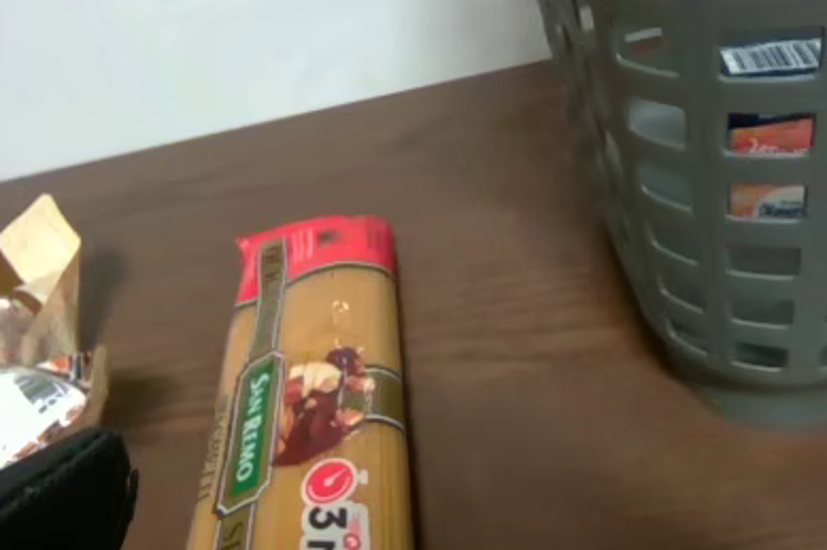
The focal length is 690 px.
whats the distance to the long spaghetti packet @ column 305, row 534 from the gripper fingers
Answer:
Distance is 6.3 in.
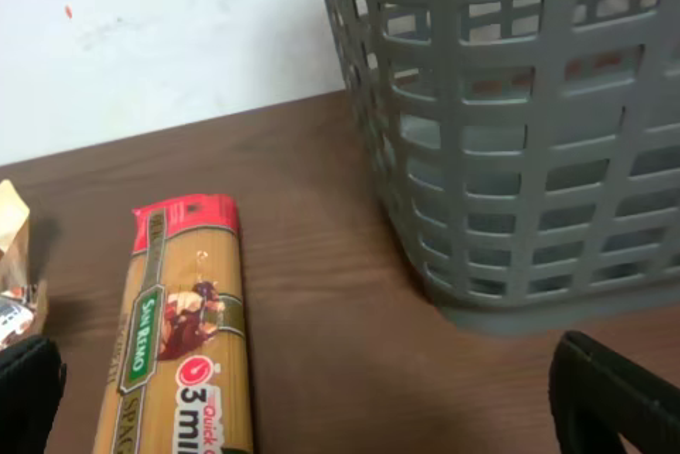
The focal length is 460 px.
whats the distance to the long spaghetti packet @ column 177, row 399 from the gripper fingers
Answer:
Distance is 6.5 in.
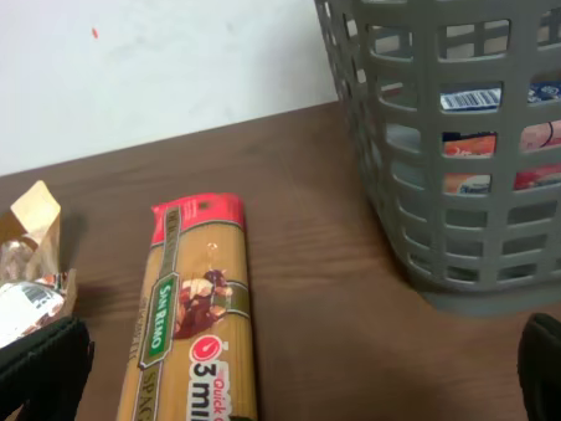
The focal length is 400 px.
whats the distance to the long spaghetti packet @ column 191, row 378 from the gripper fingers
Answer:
Distance is 6.4 in.
